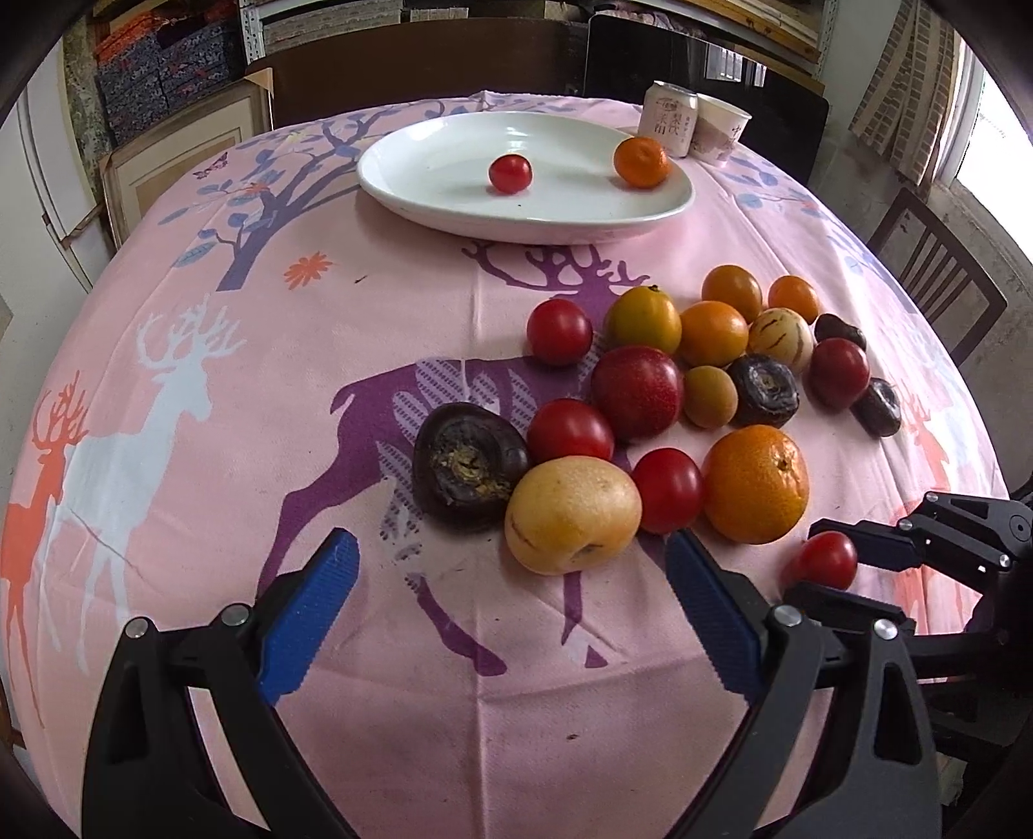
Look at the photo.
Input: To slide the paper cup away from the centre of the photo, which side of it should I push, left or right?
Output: left
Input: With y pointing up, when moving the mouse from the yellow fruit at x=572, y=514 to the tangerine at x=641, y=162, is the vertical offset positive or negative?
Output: positive
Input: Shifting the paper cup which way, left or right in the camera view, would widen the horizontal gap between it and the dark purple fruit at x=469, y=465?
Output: right
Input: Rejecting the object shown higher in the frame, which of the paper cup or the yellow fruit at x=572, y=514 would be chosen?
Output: the yellow fruit
